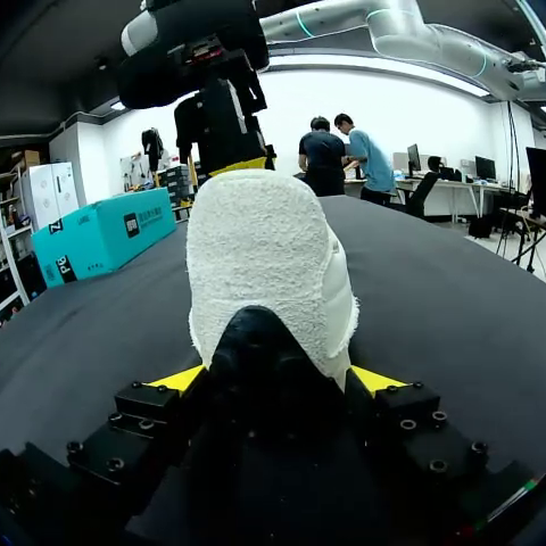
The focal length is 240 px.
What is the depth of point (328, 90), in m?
2.52
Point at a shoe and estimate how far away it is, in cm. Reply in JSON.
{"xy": [269, 256], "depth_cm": 8.4}
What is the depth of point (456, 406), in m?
0.09
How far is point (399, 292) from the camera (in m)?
0.21
